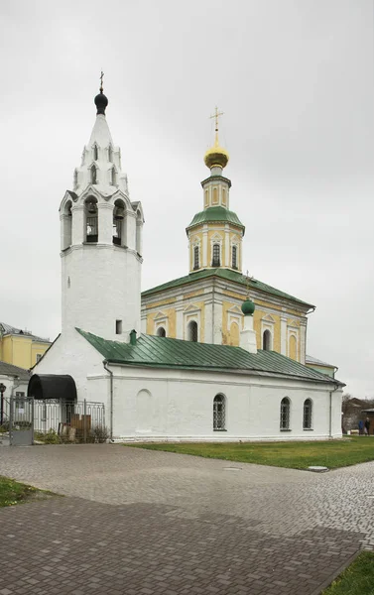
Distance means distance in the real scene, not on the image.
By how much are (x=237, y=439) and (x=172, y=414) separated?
13.1 ft

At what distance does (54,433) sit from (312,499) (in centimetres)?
1236

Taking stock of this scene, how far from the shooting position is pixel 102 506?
307 inches

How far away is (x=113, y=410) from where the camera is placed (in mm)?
20062

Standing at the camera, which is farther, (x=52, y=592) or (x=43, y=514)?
(x=43, y=514)

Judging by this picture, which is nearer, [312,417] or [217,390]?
[217,390]

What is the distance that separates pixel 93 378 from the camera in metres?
20.7

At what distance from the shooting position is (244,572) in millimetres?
5117

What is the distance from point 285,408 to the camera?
2762 cm

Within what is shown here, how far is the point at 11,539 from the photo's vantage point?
5.95m

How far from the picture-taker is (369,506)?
8500 mm

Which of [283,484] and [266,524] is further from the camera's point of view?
[283,484]

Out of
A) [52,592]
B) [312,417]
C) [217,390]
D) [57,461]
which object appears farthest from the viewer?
[312,417]

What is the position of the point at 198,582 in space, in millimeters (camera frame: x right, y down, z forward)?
(106, 2544, 4832)

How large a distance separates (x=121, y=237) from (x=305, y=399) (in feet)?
42.7

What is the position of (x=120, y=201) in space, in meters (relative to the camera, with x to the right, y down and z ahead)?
(-3.02, -4.35, 24.59)

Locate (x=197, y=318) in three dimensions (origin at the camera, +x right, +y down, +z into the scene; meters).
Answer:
(0.73, 1.43, 36.34)

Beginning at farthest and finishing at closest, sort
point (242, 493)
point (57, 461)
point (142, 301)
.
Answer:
point (142, 301)
point (57, 461)
point (242, 493)

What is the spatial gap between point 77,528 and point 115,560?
1.30m

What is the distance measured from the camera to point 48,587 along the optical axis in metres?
4.64

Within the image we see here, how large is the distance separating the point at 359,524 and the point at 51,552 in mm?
4074

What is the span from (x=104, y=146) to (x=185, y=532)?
2173cm

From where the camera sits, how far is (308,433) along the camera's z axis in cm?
2864
